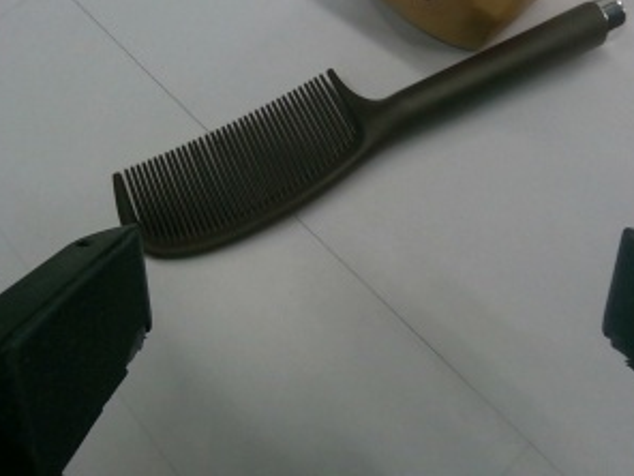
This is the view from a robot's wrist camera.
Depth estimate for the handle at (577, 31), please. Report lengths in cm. 18 cm
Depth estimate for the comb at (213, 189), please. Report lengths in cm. 19 cm
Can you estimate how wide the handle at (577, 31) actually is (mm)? 15 mm
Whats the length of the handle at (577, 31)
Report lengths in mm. 115 mm
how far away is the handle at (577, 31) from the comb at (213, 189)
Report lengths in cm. 16 cm
